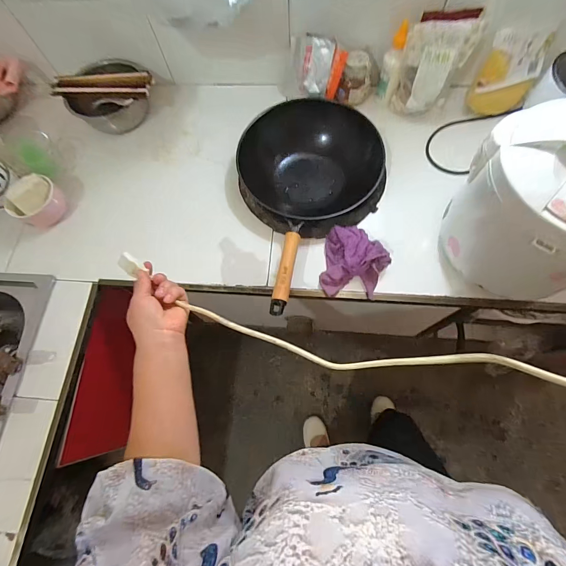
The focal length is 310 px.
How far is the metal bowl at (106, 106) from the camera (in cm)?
80.9
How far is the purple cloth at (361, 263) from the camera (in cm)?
64.5
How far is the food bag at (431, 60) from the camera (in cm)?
71.8
